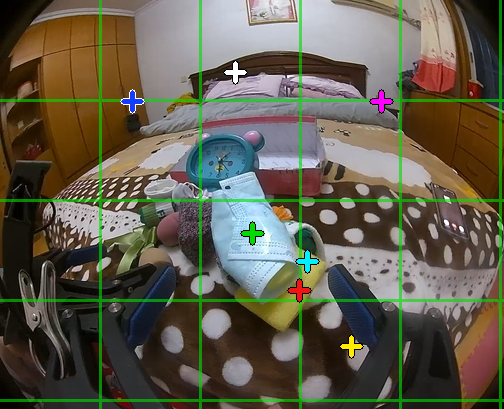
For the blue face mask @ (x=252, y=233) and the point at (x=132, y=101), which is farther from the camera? The point at (x=132, y=101).
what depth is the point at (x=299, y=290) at About 142 mm.
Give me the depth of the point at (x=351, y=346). About 118 mm.
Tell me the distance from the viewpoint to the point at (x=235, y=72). About 1876 mm.
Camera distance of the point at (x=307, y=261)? About 153 mm.
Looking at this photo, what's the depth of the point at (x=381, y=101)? About 1547 mm.
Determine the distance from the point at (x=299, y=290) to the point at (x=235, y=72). About 2455 mm.
